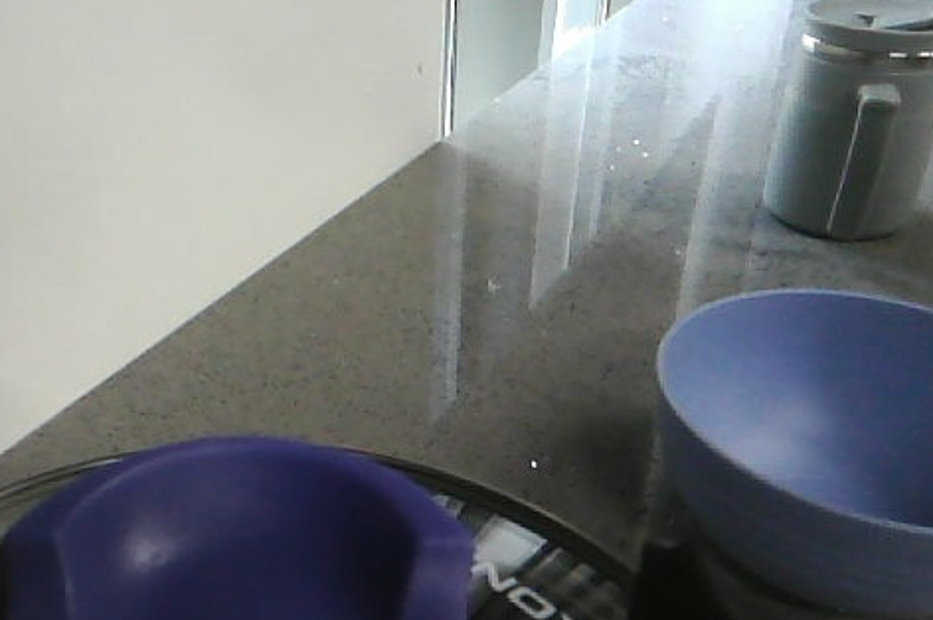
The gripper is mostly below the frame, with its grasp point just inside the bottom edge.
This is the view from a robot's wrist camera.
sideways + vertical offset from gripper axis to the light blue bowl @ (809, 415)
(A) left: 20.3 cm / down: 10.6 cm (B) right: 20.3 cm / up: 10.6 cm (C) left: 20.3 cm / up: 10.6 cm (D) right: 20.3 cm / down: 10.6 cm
D
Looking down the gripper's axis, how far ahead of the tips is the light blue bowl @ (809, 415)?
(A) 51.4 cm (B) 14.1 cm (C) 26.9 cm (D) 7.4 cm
C
